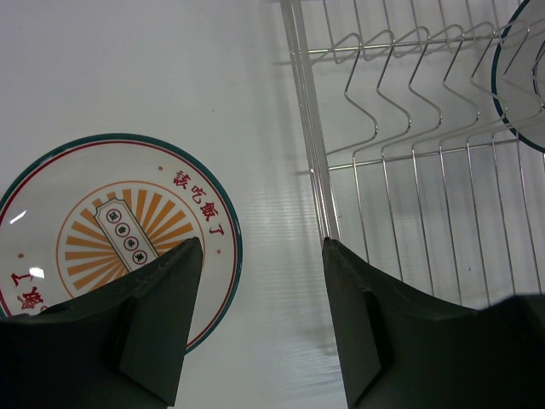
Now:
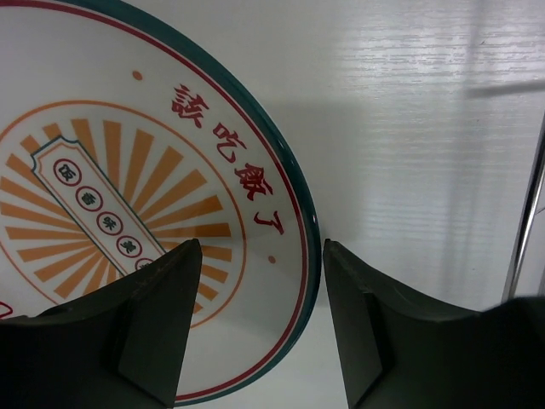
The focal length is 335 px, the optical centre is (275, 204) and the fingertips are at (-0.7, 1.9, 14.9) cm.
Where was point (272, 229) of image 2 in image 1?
[218, 234]
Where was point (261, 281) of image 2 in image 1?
[213, 266]
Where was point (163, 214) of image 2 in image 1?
[162, 235]
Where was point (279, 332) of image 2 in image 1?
[225, 294]
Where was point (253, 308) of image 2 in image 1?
[210, 284]
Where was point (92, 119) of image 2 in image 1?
[133, 189]
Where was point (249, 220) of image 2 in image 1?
[206, 232]
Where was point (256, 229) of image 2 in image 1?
[210, 236]
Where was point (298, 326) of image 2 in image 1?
[232, 291]
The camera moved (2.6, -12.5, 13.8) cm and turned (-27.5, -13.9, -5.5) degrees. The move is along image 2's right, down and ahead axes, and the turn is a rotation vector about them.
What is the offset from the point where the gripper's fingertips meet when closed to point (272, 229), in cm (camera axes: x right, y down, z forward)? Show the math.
Same point in image 1: (218, 234)
Lens distortion: small
With the camera's turn undone = (218, 234) rotated by (27.5, 13.9, 5.5) degrees = (306, 64)
Parallax in y = 64 - 229 = -165 px
Pixels from centre = 64 - 204 = -140 px
Depth = (focal length * move down - pixels from centre * move ahead) / parallax = (335 * (-12.5) - (-140) * 13.8) / (-165) = (-4187.5 - (-1932)) / (-165) = -2255.5 / (-165) = 13.7 cm
Right of the camera = (x - centre x) * depth / focal length = (272 - 275) * 13.7 / 335 = -0.1 cm
Down from the camera = (y - centre y) * depth / focal length = (229 - 204) * 13.7 / 335 = 1.0 cm
Offset = (right, down, depth) - fingertips = (-0.1, 1.0, 13.7) - (-0.7, 1.9, 14.9) = (0.6, -0.9, -1.2) cm
Between the fingers? maybe
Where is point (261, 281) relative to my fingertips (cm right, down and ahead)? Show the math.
Same point in image 1: (213, 266)
Lens distortion: small
With the camera's turn undone = (213, 266) rotated by (27.5, 13.9, 5.5) degrees = (298, 99)
Parallax in y = 99 - 281 = -182 px
Pixels from centre = 99 - 204 = -105 px
Depth = (focal length * move down - pixels from centre * move ahead) / parallax = (335 * (-12.5) - (-105) * 13.8) / (-182) = (-4187.5 - (-1449)) / (-182) = -2738.5 / (-182) = 15.0 cm
Right of the camera = (x - centre x) * depth / focal length = (261 - 275) * 15.0 / 335 = -0.6 cm
Down from the camera = (y - centre y) * depth / focal length = (281 - 204) * 15.0 / 335 = 3.4 cm
Offset = (right, down, depth) - fingertips = (-0.6, 3.4, 15.0) - (-0.7, 1.9, 14.9) = (0.1, 1.5, 0.1) cm
Between the fingers? maybe
